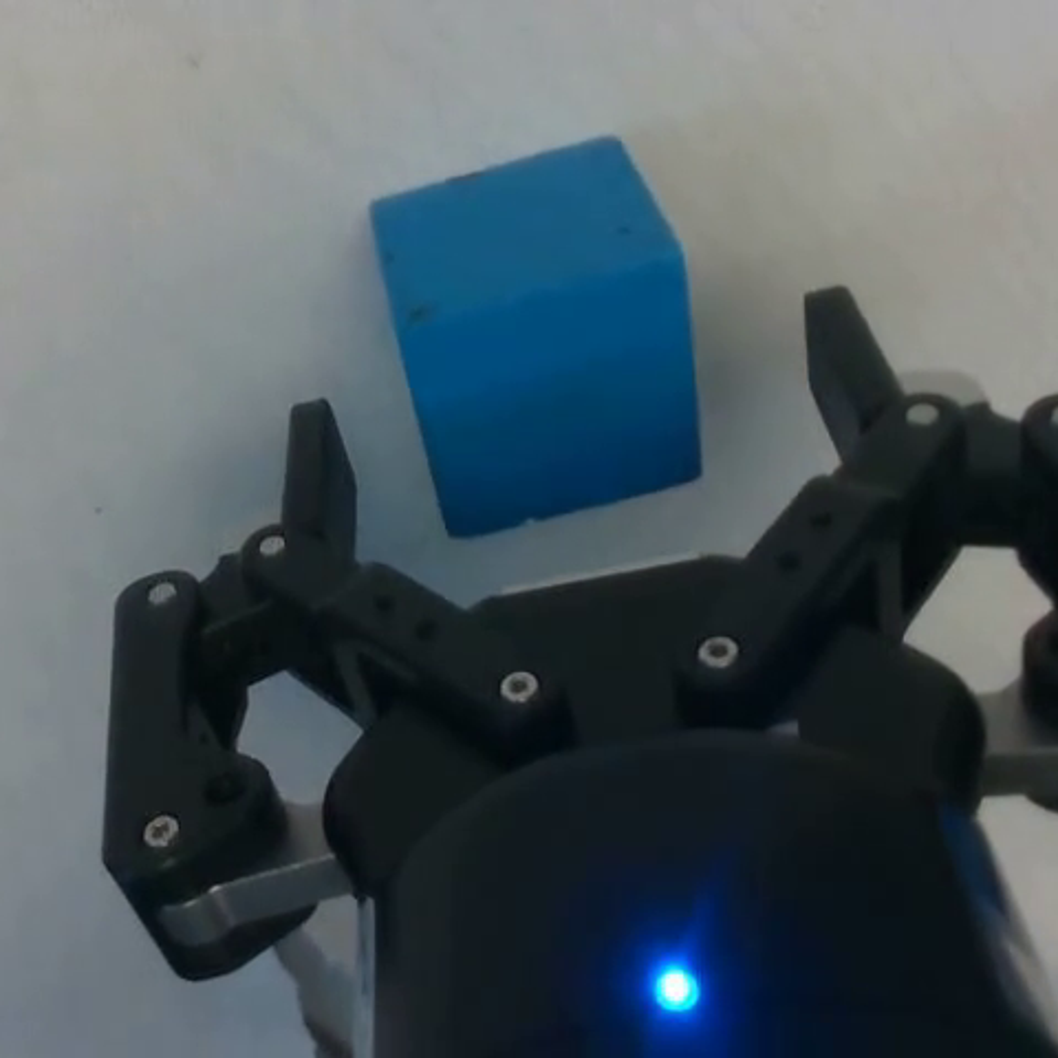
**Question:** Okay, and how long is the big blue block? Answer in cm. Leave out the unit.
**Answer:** 6.4

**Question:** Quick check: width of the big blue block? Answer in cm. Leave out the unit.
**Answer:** 4.6

